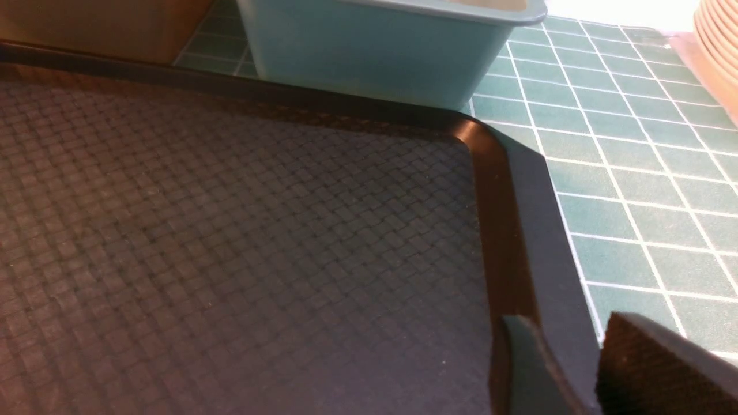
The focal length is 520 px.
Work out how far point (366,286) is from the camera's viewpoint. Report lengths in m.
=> 0.273 meters
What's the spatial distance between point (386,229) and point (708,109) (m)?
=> 0.358 meters
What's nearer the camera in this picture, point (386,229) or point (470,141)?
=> point (386,229)
